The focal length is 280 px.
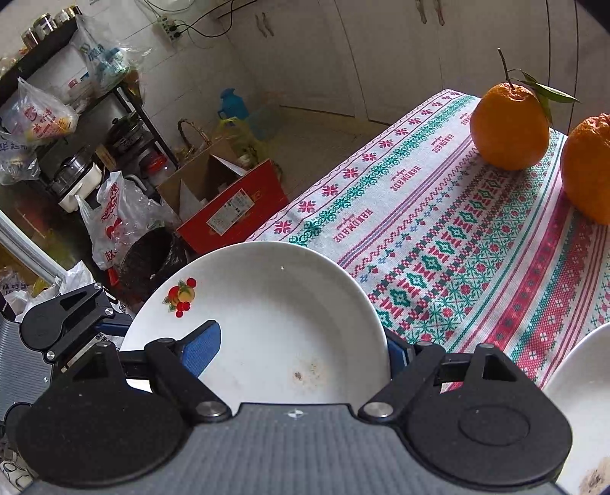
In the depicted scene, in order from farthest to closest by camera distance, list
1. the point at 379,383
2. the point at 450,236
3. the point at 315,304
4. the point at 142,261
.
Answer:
the point at 142,261 > the point at 450,236 > the point at 315,304 > the point at 379,383

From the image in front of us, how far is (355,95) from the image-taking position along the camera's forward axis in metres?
1.09

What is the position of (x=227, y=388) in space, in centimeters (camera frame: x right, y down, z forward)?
(-3.9, 7.3, 14.8)

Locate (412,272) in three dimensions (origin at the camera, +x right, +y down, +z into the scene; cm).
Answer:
(8.1, 0.7, 18.6)

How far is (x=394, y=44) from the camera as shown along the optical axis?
73.7 cm

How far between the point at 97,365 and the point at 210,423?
5.4cm

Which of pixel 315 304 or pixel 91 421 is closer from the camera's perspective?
pixel 91 421

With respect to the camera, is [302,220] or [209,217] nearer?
[302,220]

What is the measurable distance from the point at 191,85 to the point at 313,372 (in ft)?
5.65

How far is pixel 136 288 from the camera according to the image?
827 mm

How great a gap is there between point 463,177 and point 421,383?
0.22m

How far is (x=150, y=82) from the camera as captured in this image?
118.7cm

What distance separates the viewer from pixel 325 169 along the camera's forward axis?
1205 millimetres

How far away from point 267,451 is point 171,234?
880 mm

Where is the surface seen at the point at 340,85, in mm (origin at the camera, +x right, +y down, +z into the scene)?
(206, -798, 1103)

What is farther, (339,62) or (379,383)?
(339,62)

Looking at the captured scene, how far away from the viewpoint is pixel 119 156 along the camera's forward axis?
114.6cm

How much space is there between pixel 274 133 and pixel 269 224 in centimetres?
148.7

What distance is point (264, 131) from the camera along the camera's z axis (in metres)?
1.53

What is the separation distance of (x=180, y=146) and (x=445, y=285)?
5.526 feet

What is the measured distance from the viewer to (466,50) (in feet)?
1.85

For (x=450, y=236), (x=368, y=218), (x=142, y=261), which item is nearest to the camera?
(x=450, y=236)

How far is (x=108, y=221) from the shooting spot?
3.164ft
